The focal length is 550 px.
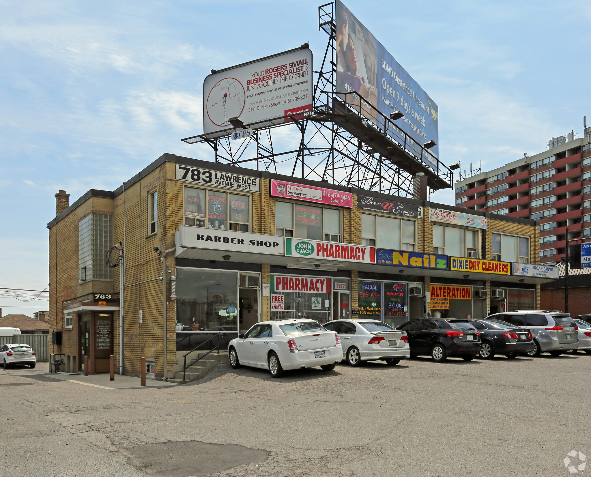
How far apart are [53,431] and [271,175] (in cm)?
1458

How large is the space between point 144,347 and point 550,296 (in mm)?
35199

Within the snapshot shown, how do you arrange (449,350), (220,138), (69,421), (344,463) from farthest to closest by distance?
(220,138)
(449,350)
(69,421)
(344,463)

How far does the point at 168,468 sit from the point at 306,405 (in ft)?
15.8

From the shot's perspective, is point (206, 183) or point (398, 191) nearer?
point (206, 183)

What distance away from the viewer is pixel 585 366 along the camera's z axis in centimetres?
1759

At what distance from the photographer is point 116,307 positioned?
2347 cm

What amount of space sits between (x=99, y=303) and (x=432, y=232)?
15930 mm

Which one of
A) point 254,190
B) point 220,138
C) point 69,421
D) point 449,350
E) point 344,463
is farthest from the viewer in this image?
point 220,138

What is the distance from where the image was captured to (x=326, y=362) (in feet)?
50.5

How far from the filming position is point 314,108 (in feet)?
85.9

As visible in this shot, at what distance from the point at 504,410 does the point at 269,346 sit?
7197 millimetres

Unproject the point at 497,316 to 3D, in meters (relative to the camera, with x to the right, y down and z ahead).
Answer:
(8.27, 3.18, 22.75)

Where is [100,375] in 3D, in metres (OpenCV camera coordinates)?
(-8.08, 5.69, 22.98)

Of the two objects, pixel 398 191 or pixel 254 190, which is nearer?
pixel 254 190

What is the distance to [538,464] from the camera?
657cm

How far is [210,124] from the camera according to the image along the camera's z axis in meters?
28.8

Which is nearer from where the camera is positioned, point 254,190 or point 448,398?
point 448,398

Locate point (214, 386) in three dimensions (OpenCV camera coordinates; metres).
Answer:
(-2.21, 4.07, 15.20)

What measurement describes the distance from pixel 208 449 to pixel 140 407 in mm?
4548

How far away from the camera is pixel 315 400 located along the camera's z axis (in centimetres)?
1181

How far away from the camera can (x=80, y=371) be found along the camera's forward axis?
85.8 ft

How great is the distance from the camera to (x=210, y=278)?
2025cm
